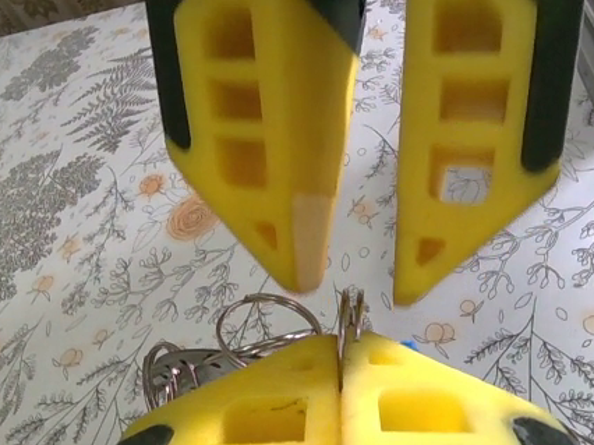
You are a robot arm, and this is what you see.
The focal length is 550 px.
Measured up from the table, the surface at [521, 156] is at 175 millimetres.
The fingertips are 151 millimetres off the table.
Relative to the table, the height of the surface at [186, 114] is 184 millimetres.
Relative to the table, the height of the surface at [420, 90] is 185 millimetres.
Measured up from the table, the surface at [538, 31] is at 191 millimetres.
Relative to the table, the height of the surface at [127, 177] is 0 millimetres.
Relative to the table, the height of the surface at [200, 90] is 188 millimetres.
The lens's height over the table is 239 millimetres.
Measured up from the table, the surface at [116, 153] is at 0 millimetres.
